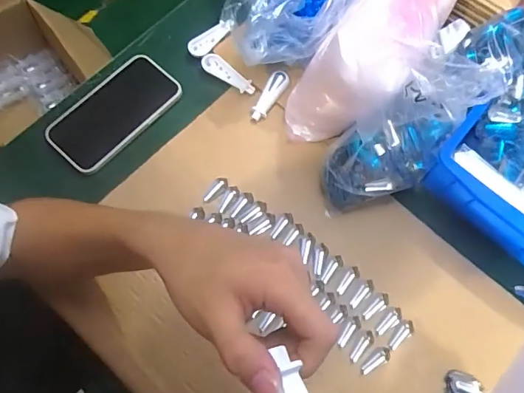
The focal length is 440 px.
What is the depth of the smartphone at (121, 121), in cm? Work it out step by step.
Opposite edges: (62, 157), (164, 69)
Actual size across the line of sight: about 16.6 cm
Size in the image = sqrt((164 - 62)^2 + (157 - 69)^2) = 135 px
Depth = focal length * actual size / size in the image = 440 * 16.6 / 135 = 54.1 cm
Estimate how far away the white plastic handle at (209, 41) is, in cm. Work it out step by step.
Opposite edges: (188, 51), (231, 23)
Actual size across the line of sight: about 6.8 cm
Size in the image = sqrt((231 - 188)^2 + (51 - 23)^2) = 51 px
Depth = focal length * actual size / size in the image = 440 * 6.8 / 51 = 58.7 cm
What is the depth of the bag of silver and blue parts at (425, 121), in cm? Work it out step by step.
Opposite edges: (334, 207), (496, 62)
Actual size across the line of sight: about 22.6 cm
Size in the image = sqrt((496 - 334)^2 + (207 - 62)^2) = 217 px
Depth = focal length * actual size / size in the image = 440 * 22.6 / 217 = 45.8 cm
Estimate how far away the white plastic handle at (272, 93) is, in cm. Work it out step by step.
Opposite edges: (285, 72), (252, 121)
Actual size across the line of sight: about 7.6 cm
Size in the image = sqrt((285 - 252)^2 + (121 - 72)^2) = 59 px
Depth = focal length * actual size / size in the image = 440 * 7.6 / 59 = 56.7 cm
